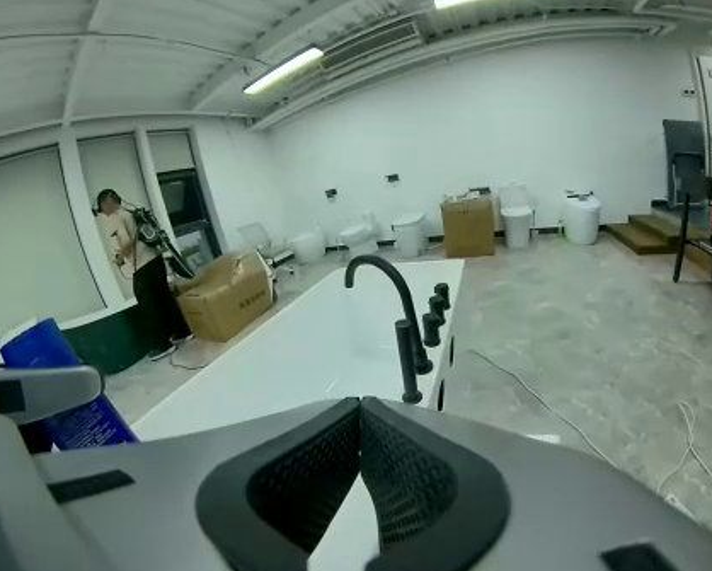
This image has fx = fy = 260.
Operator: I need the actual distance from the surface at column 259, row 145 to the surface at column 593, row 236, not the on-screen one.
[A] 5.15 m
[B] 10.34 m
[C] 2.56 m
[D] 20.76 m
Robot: [A] 5.15 m
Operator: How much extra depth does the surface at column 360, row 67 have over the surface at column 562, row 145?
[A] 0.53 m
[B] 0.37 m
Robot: [B] 0.37 m
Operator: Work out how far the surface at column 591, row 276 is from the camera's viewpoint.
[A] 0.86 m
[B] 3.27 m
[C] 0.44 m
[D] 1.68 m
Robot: [D] 1.68 m
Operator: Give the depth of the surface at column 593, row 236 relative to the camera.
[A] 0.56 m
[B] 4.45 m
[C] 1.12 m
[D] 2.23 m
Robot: [D] 2.23 m
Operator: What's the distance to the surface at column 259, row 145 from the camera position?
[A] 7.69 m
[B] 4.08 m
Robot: [B] 4.08 m
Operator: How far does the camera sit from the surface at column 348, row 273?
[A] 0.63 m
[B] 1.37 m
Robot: [A] 0.63 m
